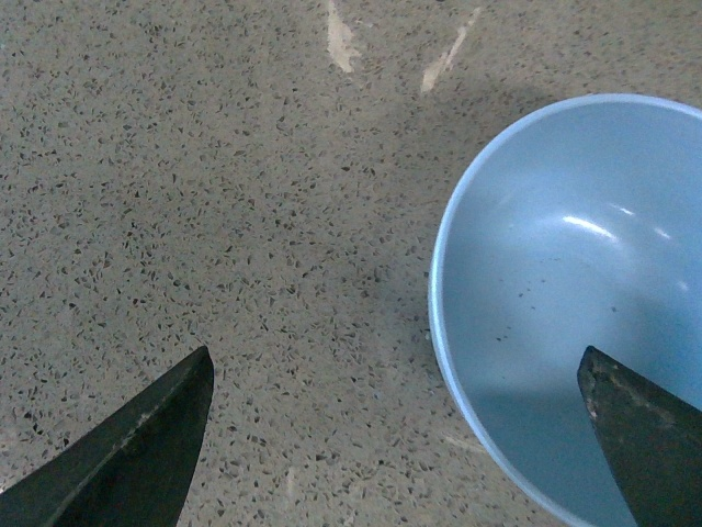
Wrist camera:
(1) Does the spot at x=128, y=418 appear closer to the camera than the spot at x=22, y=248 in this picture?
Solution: Yep.
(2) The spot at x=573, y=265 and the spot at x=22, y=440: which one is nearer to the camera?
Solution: The spot at x=22, y=440.
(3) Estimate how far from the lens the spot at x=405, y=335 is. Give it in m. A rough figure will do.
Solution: 0.17 m.
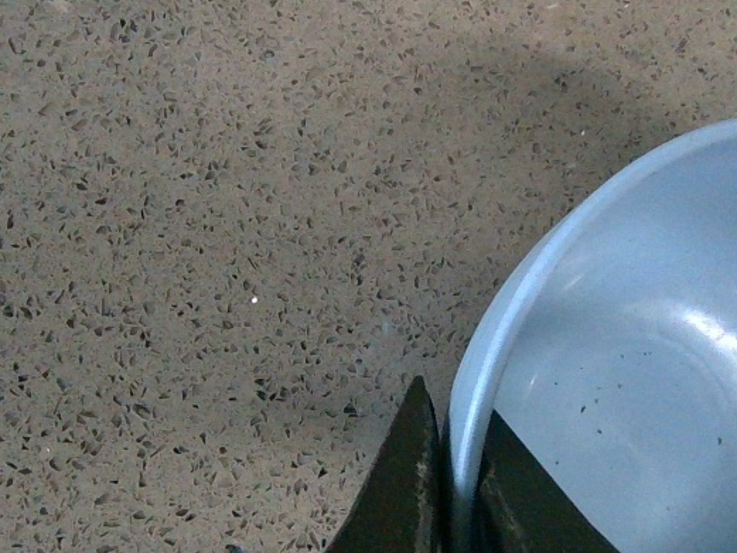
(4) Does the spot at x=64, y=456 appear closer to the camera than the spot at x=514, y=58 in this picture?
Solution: Yep.
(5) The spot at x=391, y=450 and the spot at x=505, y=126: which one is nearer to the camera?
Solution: The spot at x=391, y=450.
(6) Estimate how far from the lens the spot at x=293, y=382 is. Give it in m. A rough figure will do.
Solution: 0.14 m.
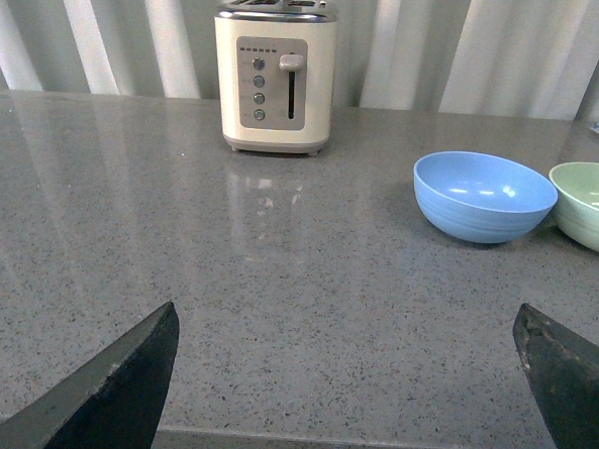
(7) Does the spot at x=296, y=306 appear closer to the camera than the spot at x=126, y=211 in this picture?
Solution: Yep.
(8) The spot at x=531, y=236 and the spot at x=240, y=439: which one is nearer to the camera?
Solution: The spot at x=240, y=439.
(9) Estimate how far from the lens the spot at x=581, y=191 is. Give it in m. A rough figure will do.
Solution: 0.44 m.
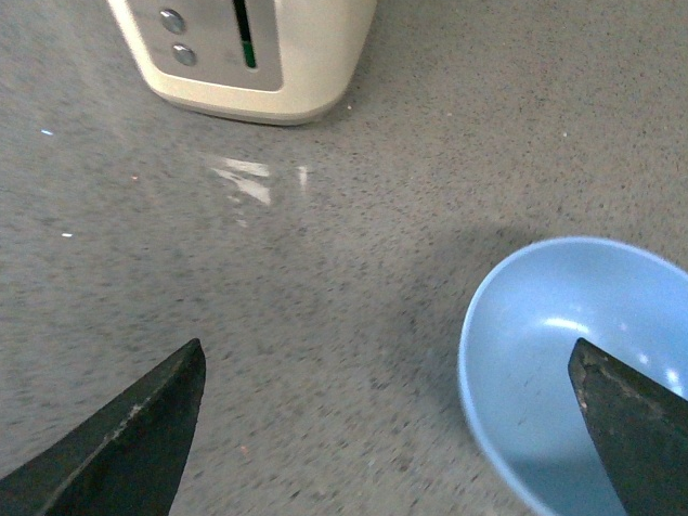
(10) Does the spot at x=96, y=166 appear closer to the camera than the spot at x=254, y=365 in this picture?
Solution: Nope.
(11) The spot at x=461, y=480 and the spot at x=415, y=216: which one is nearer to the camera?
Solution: The spot at x=461, y=480.
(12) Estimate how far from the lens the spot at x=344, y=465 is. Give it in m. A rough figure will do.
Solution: 0.21 m.
